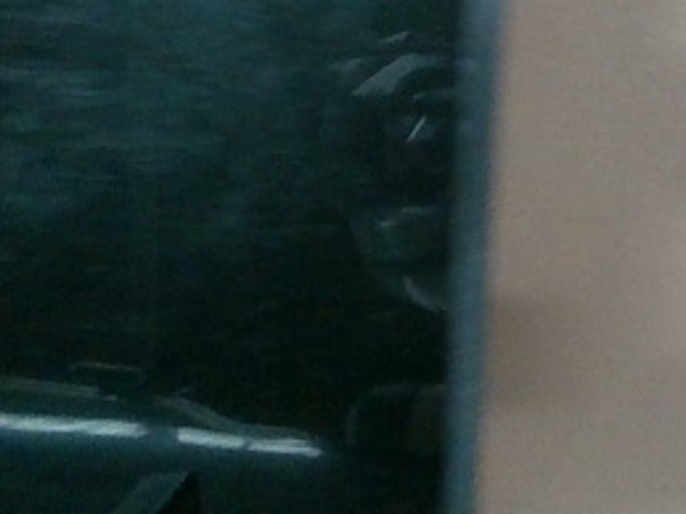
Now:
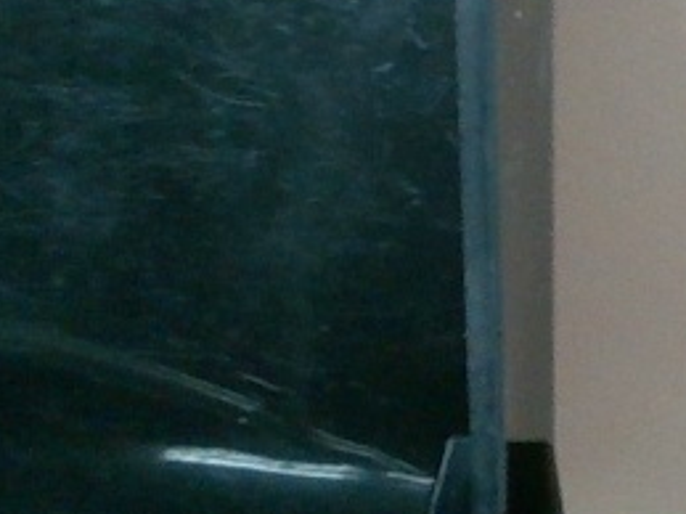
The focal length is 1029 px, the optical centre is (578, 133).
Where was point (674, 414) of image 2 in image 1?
[601, 356]
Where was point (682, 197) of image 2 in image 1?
[600, 123]
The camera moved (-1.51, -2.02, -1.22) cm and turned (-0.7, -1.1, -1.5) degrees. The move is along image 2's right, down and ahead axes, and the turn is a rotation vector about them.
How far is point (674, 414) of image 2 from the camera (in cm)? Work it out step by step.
In image 1: (601, 356)
Lens distortion: small
Corrected for the turn = (601, 356) rotated by (0.7, 1.1, 1.5) degrees = (615, 344)
Parallax in y = 344 - 414 = -70 px
Pixels from centre = 344 - 133 = 211 px
Depth = (focal length * move down - pixels from centre * move ahead) / parallax = (1029 * (-2.02) - 211 * (-1.22)) / (-70) = (-2078.58 - (-257.42)) / (-70) = -1821.16 / (-70) = 26.0 cm
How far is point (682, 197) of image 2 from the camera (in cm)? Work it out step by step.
In image 1: (600, 123)
Lens distortion: small
Corrected for the turn = (600, 123) rotated by (0.7, 1.1, 1.5) degrees = (620, 111)
Parallax in y = 111 - 197 = -86 px
Pixels from centre = 111 - 133 = -22 px
Depth = (focal length * move down - pixels from centre * move ahead) / parallax = (1029 * (-2.02) - (-22) * (-1.22)) / (-86) = (-2078.58 - 26.84) / (-86) = -2105.42 / (-86) = 24.5 cm
